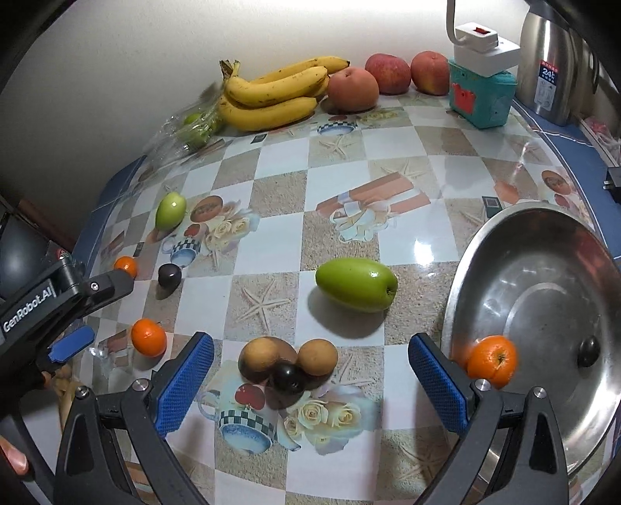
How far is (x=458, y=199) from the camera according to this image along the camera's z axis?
0.604 feet

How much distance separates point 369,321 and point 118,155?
2.606 feet

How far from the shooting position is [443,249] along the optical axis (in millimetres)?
173

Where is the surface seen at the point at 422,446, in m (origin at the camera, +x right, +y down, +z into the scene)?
(0.079, 0.124, 0.116)

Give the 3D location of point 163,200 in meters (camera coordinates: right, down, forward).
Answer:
(-0.188, -0.087, 0.259)

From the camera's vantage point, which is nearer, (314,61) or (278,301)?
(278,301)

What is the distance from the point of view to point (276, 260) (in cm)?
21.3

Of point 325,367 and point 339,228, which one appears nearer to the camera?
point 325,367

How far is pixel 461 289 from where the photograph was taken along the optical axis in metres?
0.127

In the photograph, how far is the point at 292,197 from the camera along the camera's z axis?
240 mm

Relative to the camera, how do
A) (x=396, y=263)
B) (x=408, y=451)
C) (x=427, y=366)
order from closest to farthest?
(x=427, y=366) < (x=408, y=451) < (x=396, y=263)

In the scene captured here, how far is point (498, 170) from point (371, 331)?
222 mm

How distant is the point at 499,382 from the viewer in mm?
98

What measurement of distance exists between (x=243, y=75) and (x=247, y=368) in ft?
1.596

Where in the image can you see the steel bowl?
(543, 295)

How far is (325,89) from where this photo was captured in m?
0.297

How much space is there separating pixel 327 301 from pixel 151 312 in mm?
209

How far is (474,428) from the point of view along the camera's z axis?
4.5 cm
